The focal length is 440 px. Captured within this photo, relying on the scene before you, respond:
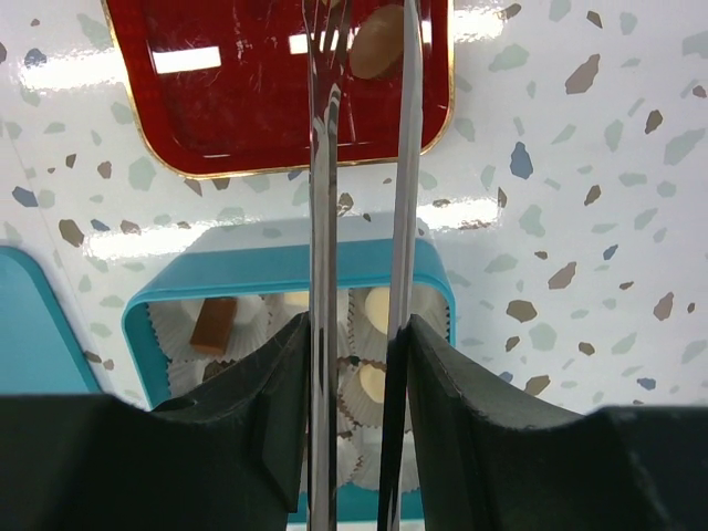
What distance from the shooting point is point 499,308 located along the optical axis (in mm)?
292

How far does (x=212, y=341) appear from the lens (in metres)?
0.267

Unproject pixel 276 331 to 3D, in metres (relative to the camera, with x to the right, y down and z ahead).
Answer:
(-0.055, 0.037, 0.275)

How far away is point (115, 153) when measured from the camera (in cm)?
25.7

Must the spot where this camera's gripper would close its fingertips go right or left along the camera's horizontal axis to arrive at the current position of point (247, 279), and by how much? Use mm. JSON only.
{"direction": "left", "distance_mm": 61}

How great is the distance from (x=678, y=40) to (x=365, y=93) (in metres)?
0.165

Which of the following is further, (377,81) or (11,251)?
(11,251)

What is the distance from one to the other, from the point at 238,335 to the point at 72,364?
135 mm

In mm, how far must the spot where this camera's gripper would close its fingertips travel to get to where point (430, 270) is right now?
92

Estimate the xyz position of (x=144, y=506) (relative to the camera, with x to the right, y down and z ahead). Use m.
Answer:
(-0.021, 0.022, 0.041)

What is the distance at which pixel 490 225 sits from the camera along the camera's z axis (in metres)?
0.268

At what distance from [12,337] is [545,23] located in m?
0.398

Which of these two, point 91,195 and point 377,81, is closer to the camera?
point 377,81

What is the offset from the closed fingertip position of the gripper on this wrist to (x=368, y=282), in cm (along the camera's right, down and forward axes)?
(0.5, -1.3, 7.4)

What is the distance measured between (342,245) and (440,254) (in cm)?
6.3

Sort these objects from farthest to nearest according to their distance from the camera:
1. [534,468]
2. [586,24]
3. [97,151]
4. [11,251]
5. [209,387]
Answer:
[11,251] → [97,151] → [586,24] → [209,387] → [534,468]

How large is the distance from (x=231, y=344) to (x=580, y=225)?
0.233 meters

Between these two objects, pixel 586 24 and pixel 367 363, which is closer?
pixel 586 24

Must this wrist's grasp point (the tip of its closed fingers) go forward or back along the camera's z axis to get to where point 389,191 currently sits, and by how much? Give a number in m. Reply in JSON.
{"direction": "forward", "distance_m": 0.112}

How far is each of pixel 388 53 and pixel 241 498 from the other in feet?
0.715

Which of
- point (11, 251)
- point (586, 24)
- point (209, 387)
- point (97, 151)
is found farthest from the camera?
point (11, 251)

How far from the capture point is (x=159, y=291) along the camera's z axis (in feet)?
0.764

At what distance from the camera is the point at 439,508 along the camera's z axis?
3.25 inches

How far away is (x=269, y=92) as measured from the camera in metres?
0.239

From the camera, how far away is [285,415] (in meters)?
0.093

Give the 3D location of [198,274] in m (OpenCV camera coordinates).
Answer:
(-0.093, 0.002, 0.246)

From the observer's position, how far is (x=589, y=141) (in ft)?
0.807
